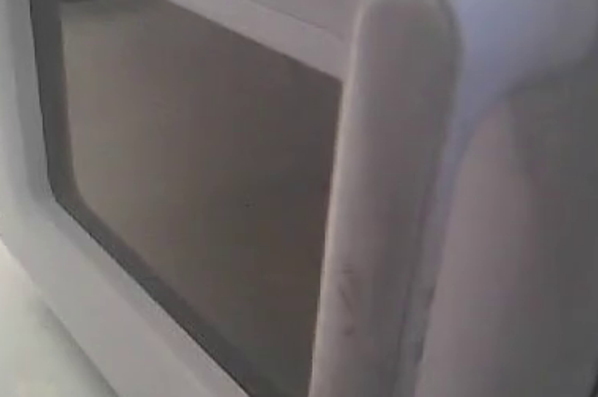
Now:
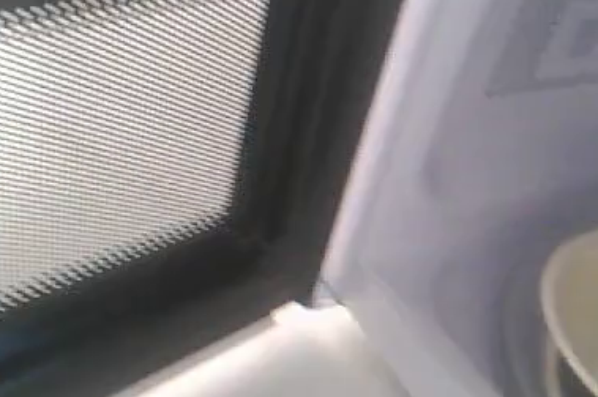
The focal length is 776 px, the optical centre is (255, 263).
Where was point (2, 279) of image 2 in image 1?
out of view
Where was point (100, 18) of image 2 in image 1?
out of view
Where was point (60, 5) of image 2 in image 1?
out of view
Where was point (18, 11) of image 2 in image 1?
out of view
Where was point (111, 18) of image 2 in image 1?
out of view
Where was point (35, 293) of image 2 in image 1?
out of view
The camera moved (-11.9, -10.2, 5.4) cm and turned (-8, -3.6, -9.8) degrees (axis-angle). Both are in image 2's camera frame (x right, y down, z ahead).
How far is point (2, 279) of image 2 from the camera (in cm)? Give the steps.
Match in image 1: out of view, so can't triangulate
Estimated depth ≈ 30.1 cm
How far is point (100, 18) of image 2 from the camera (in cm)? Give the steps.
Match in image 1: out of view, so can't triangulate
Estimated depth ≈ 25.6 cm
